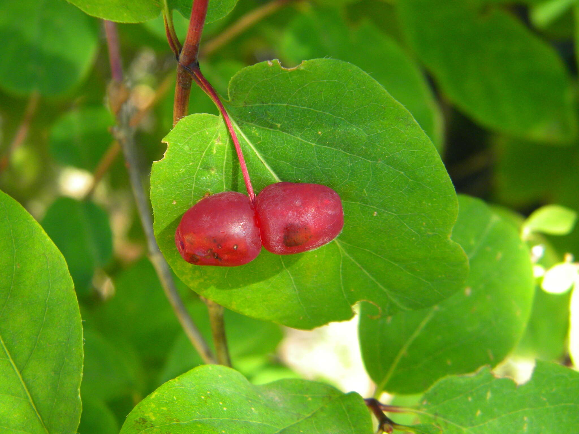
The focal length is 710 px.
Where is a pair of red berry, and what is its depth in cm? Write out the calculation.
Pixel: (259, 224)
Endpoints: (175, 239), (341, 209)
Size in the image = √((341 - 175)² + (239 - 209)²) = 169 px
Physical size ≈ 1.5 cm
Depth = focal length × physical size / size in the image = 710 × 1.5 / 169 = 6.3 cm
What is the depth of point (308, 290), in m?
0.072
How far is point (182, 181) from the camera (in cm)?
6.6
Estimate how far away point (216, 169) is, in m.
0.068
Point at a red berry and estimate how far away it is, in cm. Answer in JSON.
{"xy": [298, 217], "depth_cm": 6.3}
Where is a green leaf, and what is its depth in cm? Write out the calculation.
Pixel: (339, 158)
Endpoints: (174, 128), (466, 265)
Size in the image = √((466 - 174)² + (265 - 128)²) = 323 px
Physical size ≈ 3.1 cm
Depth = focal length × physical size / size in the image = 710 × 3.1 / 323 = 6.8 cm
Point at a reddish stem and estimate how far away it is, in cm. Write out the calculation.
Pixel: (228, 123)
Endpoints: (198, 65), (255, 198)
Size in the image = √((255 - 198)² + (198 - 65)²) = 145 px
Physical size ≈ 1.3 cm
Depth = focal length × physical size / size in the image = 710 × 1.3 / 145 = 6.4 cm
